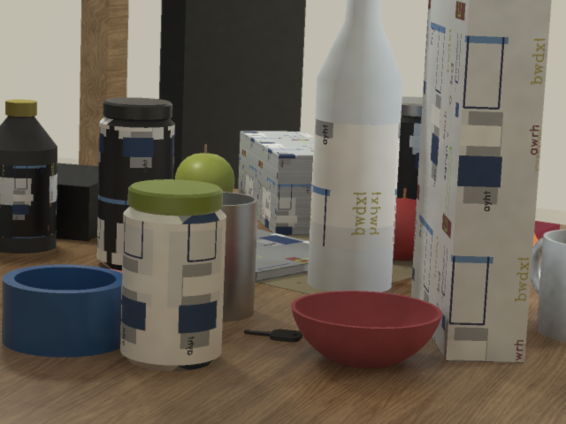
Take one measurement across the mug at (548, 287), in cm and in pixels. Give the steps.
Actual span ≈ 8.7 cm
Edge pixels: (548, 231), (548, 336)
Span in the image = 336 - 231 = 105 px
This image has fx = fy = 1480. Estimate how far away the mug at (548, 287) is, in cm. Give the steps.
Distance = focal length · actual span / span in the image = 1480 · 8.7 / 105 = 122.6 cm
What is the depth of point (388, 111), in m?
1.281
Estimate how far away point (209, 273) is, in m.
1.044
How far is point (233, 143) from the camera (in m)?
2.669
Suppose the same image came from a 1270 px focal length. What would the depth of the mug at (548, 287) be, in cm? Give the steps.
Distance = focal length · actual span / span in the image = 1270 · 8.7 / 105 = 105.2 cm
